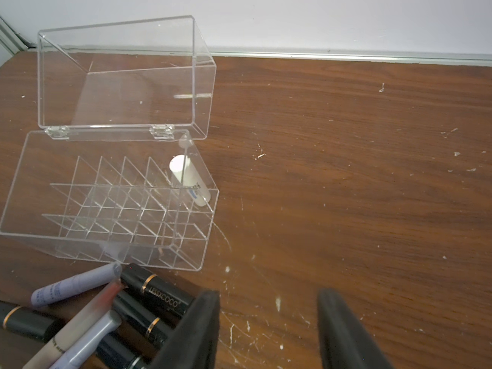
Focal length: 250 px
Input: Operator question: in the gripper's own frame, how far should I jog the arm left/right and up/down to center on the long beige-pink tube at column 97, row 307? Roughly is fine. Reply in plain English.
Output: It's 0.15 metres to the left and 0.14 metres down in the gripper's frame.
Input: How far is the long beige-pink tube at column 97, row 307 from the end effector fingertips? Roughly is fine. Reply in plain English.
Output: 0.23 metres away.
